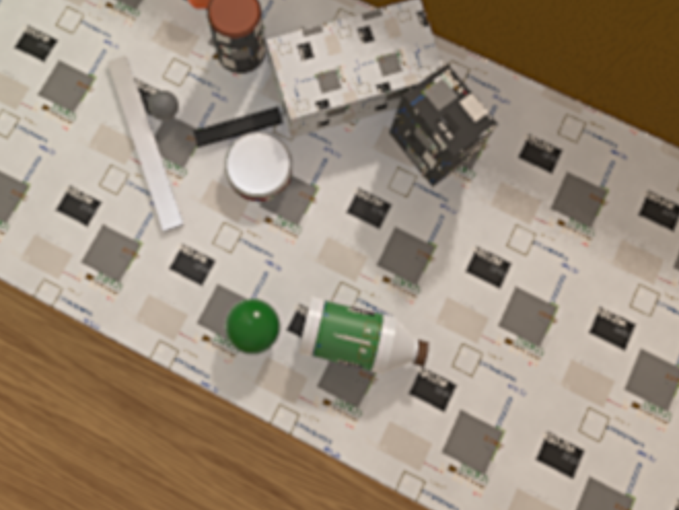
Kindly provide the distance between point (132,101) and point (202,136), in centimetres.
Approx. 10.5 cm
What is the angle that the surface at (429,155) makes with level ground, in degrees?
Approx. 90 deg
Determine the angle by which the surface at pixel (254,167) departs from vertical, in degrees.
Approx. 90 deg
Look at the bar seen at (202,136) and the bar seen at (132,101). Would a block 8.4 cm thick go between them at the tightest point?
No
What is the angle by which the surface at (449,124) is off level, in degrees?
Approx. 0 deg
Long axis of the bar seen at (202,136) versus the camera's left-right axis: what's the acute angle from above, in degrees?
Approx. 17 deg
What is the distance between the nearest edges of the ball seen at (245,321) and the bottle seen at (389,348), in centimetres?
Approx. 2.7 cm
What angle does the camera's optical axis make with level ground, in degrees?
Approx. 81 deg
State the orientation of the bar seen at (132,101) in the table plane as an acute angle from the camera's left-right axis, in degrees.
Approx. 69 deg
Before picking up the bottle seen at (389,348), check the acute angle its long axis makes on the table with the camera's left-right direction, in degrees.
Approx. 13 deg
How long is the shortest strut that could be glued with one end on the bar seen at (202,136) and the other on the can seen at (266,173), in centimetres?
Approx. 0.9 cm
